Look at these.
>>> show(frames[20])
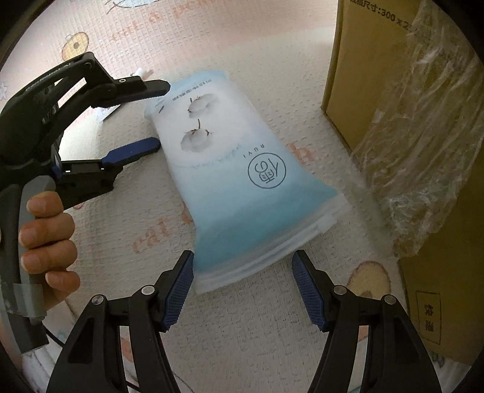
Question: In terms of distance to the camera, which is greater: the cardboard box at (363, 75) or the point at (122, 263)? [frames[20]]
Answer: the point at (122, 263)

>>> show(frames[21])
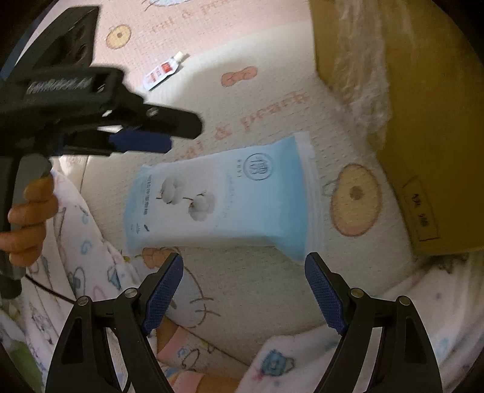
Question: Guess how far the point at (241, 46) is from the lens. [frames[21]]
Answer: about 232 mm

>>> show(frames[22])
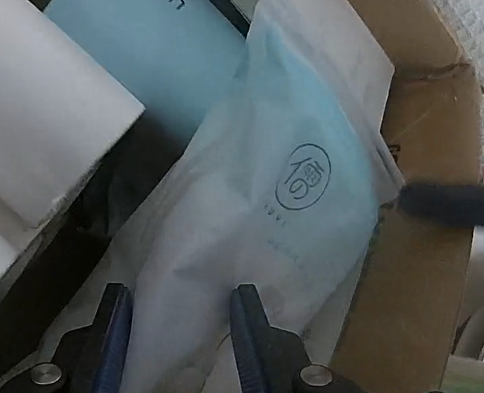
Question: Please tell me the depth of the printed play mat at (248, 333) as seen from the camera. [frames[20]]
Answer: about 109 mm

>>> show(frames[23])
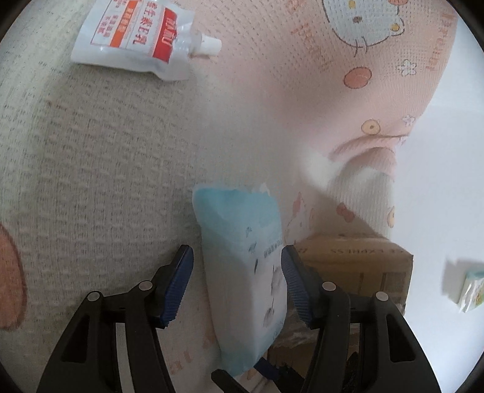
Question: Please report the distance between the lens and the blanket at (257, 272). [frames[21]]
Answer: about 152 mm

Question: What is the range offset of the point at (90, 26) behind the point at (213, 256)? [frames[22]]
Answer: about 28 mm

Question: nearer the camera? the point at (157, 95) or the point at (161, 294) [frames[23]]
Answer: the point at (161, 294)

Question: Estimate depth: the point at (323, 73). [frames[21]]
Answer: about 158 mm

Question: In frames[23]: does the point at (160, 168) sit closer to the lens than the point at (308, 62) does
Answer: yes

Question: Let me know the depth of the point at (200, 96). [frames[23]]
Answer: about 136 mm

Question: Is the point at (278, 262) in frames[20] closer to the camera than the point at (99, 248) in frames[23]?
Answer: no

